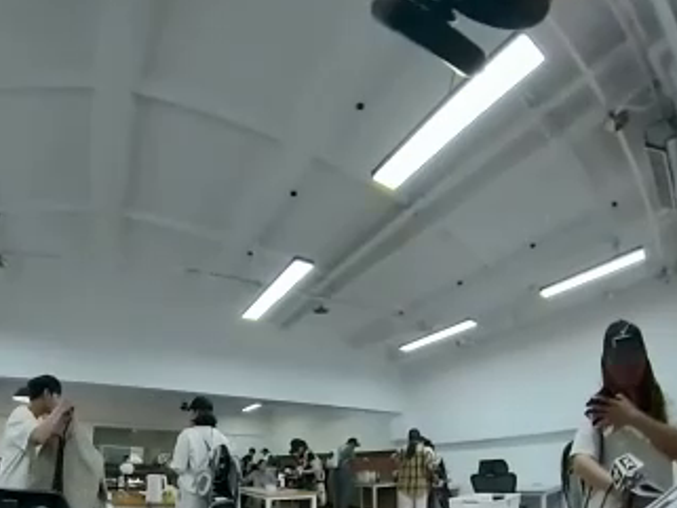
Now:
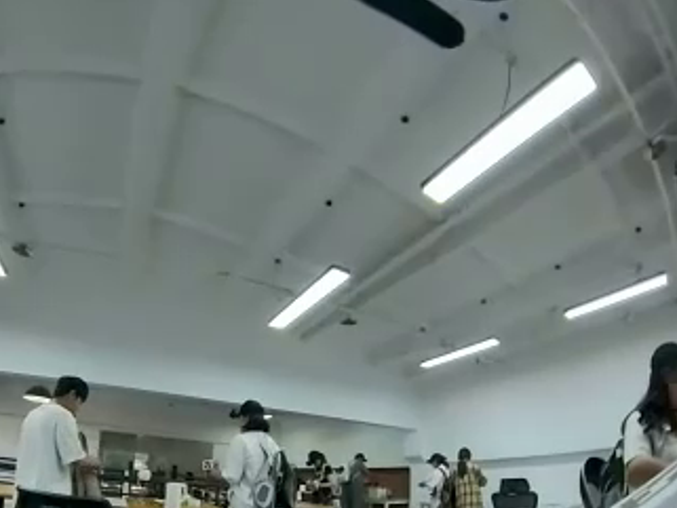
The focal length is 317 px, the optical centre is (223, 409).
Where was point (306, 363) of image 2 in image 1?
[287, 352]
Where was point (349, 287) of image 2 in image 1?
[318, 276]
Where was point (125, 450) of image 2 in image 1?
[121, 444]
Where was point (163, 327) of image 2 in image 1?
[143, 324]
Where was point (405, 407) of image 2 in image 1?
[390, 391]
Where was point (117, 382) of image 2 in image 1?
[100, 380]
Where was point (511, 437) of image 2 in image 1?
[495, 417]
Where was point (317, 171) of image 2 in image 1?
[278, 164]
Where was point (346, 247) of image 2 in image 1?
[316, 236]
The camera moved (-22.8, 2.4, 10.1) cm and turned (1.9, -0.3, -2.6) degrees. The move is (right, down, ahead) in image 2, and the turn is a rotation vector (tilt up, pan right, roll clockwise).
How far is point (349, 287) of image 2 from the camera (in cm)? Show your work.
Same point in image 1: (318, 276)
Lens distortion: too large to triangulate
Depth by eye ≈ 373.8 cm
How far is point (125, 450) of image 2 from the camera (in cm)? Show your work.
Same point in image 1: (121, 444)
Lens distortion: small
Corrected for the turn = (121, 444) rotated by (-1.9, 0.3, 2.6) degrees = (121, 450)
Parallax in x = 121 − 125 = -4 px, too small to triangulate
Depth by eye ≈ 563.0 cm
